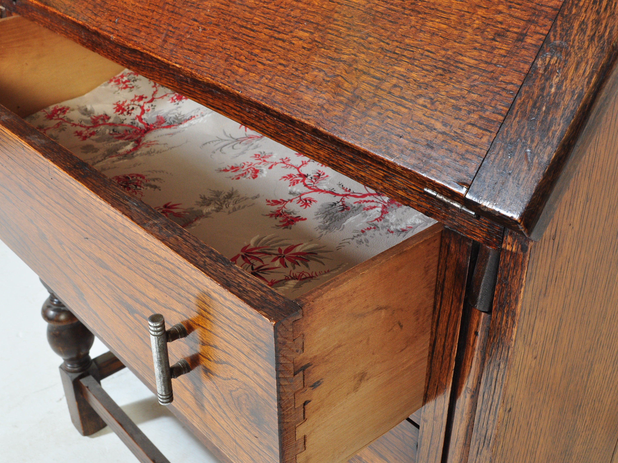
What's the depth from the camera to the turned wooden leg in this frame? 1.64 metres.
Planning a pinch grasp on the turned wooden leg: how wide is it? 0.06 metres.
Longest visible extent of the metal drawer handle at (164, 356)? 0.09 metres.
